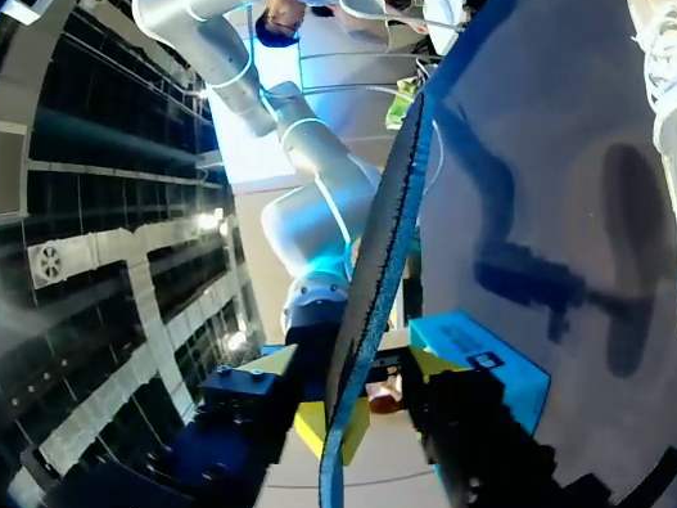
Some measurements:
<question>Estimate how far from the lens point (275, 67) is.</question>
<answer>approximately 1.406 meters</answer>
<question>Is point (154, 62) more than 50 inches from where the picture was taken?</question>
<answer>yes</answer>
